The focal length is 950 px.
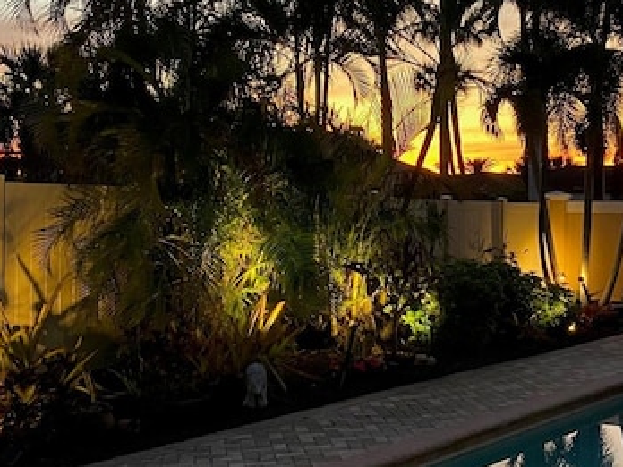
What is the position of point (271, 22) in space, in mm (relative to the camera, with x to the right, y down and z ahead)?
(-402, -2154, 9824)

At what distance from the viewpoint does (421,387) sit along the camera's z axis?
8.90 m

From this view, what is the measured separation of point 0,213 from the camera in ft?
24.5

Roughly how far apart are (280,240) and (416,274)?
7.92 feet

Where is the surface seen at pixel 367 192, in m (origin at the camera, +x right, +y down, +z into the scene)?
(0.55, -0.40, 9.33)

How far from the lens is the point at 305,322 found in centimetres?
912

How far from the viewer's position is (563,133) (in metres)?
12.8

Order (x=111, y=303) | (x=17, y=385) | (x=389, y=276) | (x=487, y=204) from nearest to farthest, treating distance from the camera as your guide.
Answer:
(x=17, y=385) < (x=111, y=303) < (x=389, y=276) < (x=487, y=204)

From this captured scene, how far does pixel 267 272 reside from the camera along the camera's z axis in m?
8.02

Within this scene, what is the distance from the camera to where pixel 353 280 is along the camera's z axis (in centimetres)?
928

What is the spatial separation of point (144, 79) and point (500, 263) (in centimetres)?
451

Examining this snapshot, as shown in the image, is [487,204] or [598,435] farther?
[487,204]

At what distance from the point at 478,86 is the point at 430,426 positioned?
6007 millimetres

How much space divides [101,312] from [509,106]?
6.52 meters

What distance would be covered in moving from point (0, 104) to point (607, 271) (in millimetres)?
13946

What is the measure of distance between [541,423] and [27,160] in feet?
35.9

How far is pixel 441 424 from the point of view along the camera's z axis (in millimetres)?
7328

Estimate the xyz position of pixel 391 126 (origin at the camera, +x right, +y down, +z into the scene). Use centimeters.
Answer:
(88, -118, 1048)

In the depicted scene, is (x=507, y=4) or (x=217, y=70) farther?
(x=507, y=4)

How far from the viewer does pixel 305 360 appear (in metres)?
9.01

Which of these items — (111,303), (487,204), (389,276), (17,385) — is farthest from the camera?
(487,204)

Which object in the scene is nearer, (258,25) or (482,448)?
(482,448)

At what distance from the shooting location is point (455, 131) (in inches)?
737
